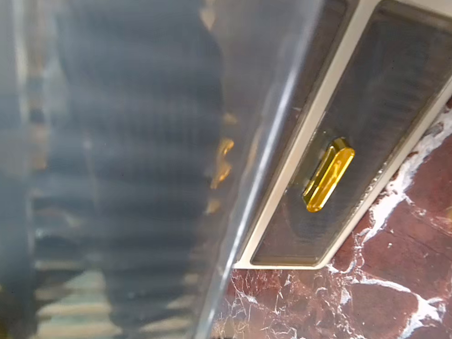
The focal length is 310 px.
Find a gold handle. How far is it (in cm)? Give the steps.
Location: (337, 159)
Endpoints: (307, 210), (346, 142)
Apparent size = sqrt((346 - 307)^2 + (210 - 142)^2) = 78 px
Actual size ≈ 4.9 cm
Depth = focal length * actual size / apparent size = 310 * 4.9 / 78 = 19.5 cm
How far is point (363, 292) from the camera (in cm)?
23.7
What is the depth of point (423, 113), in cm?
18.5
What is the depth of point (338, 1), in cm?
13.6
